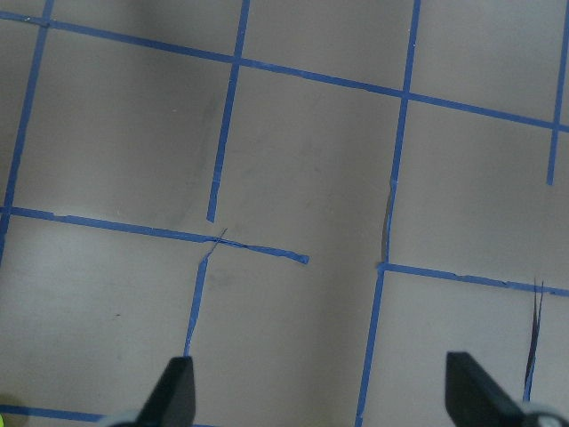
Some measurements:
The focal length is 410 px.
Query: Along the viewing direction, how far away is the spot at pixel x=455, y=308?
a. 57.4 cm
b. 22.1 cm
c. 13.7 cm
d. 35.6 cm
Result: a
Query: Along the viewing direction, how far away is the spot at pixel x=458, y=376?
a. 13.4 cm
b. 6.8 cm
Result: a
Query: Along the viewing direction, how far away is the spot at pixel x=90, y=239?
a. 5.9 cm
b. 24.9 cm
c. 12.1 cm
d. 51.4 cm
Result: d
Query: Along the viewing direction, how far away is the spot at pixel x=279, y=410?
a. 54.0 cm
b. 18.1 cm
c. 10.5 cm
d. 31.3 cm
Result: a
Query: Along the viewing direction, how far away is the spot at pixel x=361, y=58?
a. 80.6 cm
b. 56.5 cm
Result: b
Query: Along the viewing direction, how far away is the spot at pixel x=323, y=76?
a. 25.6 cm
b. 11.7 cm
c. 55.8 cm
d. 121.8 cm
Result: c
